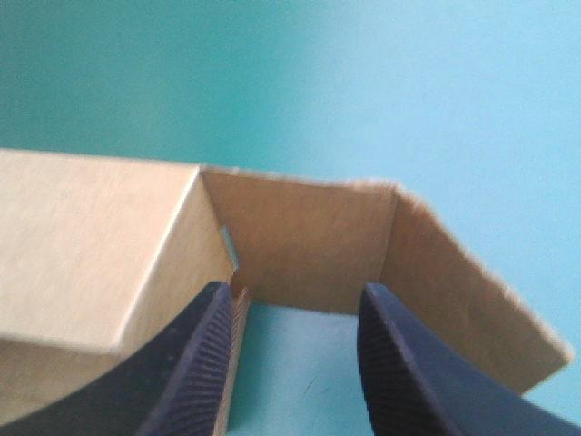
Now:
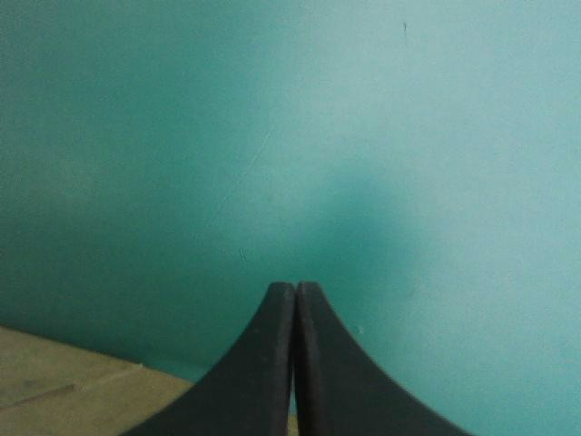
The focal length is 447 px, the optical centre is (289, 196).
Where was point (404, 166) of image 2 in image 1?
[437, 168]
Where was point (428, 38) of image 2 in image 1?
[442, 102]
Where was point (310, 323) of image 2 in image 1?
on the gripper
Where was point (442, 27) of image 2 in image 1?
[449, 97]
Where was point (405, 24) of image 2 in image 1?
[428, 96]
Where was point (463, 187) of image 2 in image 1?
[474, 177]
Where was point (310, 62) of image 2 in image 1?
[374, 116]
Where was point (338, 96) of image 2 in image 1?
[392, 133]
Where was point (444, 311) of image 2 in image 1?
[473, 250]
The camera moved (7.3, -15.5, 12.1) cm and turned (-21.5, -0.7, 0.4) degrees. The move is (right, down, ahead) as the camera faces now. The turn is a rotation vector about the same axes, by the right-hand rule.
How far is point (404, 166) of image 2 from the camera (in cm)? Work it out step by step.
Match in image 1: (437, 168)
Lens distortion: small
Corrected for the turn = (437, 168) rotated by (21.5, 0.7, -0.4) degrees = (458, -15)
Parallax in y = -15 - 166 = -181 px
Pixels from centre = -15 - 196 = -211 px
Depth = (focal length × move down - pixels from centre × move ahead) / parallax = (447 × (-15.5) - (-211) × 12.1) / (-181) = (-6928.5 - (-2553.1)) / (-181) = -4375.4 / (-181) = 24.2 cm
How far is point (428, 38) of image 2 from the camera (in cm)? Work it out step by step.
Match in image 1: (442, 102)
Lens distortion: small
Corrected for the turn = (442, 102) rotated by (21.5, 0.7, -0.4) degrees = (474, -101)
Parallax in y = -101 - 38 = -139 px
Pixels from centre = -101 - 196 = -297 px
Depth = (focal length × move down - pixels from centre × move ahead) / parallax = (447 × (-15.5) - (-297) × 12.1) / (-139) = (-6928.5 - (-3593.7)) / (-139) = -3334.8 / (-139) = 24.0 cm
